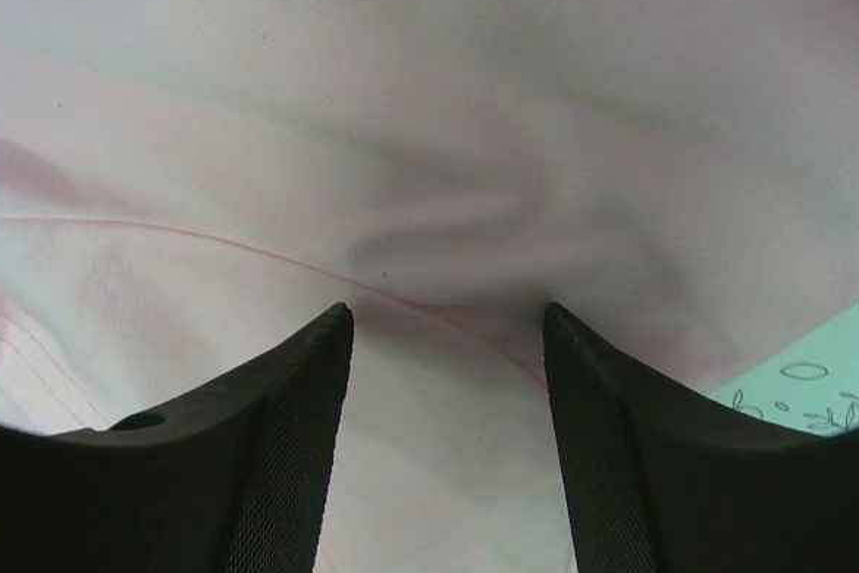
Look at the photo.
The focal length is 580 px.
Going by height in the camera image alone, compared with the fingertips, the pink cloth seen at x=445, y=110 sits higher.
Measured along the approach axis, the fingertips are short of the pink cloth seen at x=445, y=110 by 29 millimetres.
